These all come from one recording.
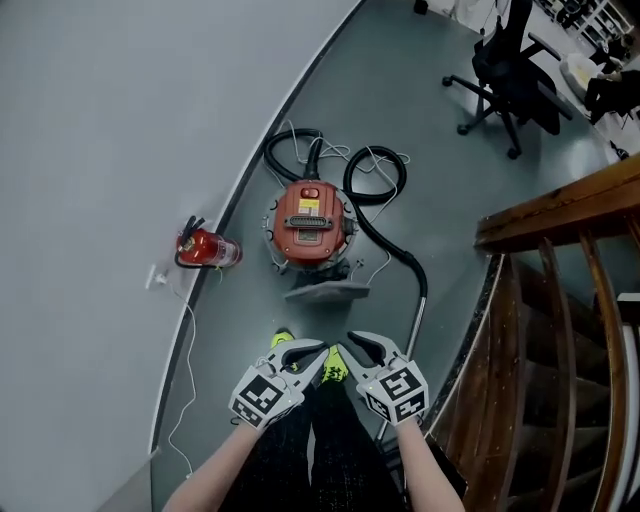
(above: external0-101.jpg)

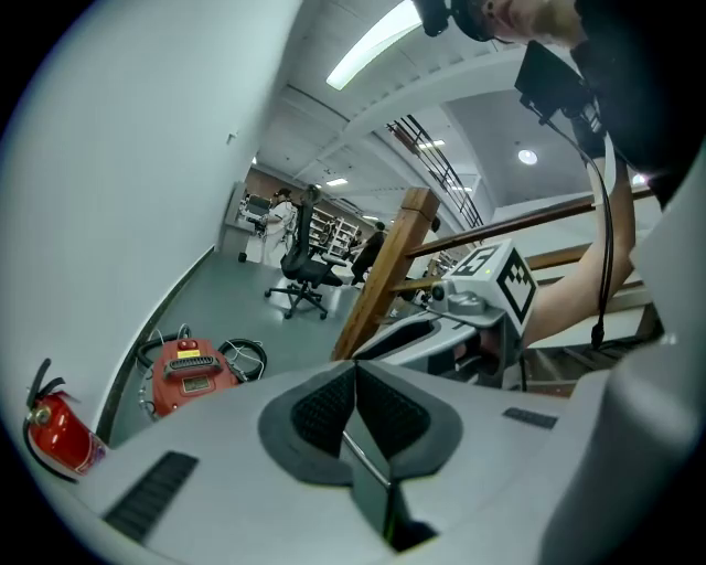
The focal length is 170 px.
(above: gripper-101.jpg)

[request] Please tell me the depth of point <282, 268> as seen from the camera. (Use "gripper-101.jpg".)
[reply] Around 1.42 m.
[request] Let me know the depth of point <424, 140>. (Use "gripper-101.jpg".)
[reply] Around 2.87 m.
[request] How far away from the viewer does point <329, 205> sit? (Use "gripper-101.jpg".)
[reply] Around 5.33 m.
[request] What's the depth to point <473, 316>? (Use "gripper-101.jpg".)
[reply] Around 0.12 m.
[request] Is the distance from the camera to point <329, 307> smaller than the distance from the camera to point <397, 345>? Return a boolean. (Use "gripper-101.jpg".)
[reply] False
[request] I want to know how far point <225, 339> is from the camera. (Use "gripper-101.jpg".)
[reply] Around 0.87 m.
